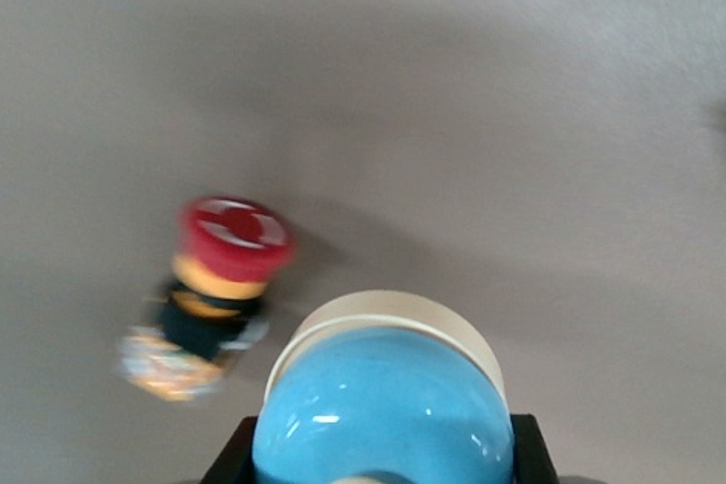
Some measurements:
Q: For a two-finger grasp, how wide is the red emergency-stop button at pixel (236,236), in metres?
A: That'd be about 0.038m.
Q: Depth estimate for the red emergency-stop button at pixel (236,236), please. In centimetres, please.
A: The depth is 20.7cm.
